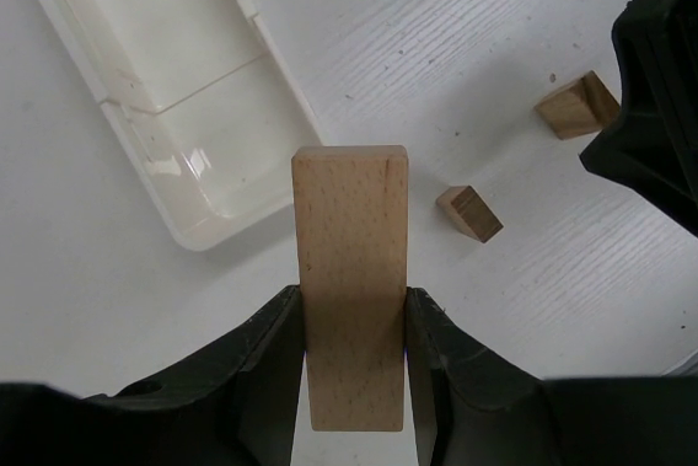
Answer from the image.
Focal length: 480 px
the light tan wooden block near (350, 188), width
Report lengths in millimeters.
29 mm

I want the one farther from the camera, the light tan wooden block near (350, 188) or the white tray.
the white tray

